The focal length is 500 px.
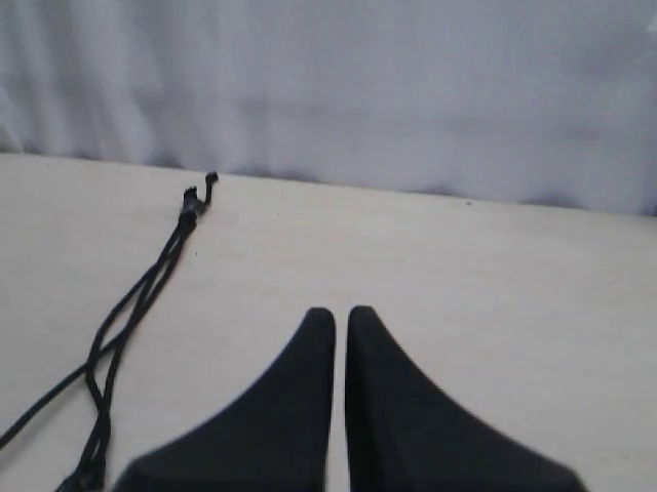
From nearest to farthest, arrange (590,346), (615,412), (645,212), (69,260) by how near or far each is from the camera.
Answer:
(615,412) → (590,346) → (69,260) → (645,212)

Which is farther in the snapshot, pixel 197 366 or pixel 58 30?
pixel 58 30

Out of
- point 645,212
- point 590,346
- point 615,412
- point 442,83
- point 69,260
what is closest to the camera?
point 615,412

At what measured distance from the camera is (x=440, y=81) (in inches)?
25.84

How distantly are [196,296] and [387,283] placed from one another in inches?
8.45

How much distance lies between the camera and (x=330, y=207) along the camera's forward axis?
27.98 inches

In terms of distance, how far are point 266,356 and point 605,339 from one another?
1.152ft

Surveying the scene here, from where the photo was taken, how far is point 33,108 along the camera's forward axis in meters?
0.749

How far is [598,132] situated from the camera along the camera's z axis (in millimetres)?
673

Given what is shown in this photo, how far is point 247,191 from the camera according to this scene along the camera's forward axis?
0.734 m

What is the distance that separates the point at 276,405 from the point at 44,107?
80.9 cm

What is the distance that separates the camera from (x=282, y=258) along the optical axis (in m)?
0.613

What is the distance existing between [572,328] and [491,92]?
30.8cm

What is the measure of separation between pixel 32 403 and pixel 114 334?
90mm

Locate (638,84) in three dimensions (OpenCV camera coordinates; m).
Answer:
(0.385, -0.174, 0.632)

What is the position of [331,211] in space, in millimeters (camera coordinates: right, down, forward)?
(5, -19, 701)

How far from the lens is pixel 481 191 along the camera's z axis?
2.433 feet

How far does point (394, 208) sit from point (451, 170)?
0.327 ft

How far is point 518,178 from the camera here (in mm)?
724

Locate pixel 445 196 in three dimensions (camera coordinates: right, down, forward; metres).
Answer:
(0.175, -0.043, 0.751)

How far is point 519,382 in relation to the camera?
48.1 centimetres

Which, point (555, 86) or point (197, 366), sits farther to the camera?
point (555, 86)

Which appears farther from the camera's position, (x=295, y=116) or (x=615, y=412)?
(x=295, y=116)
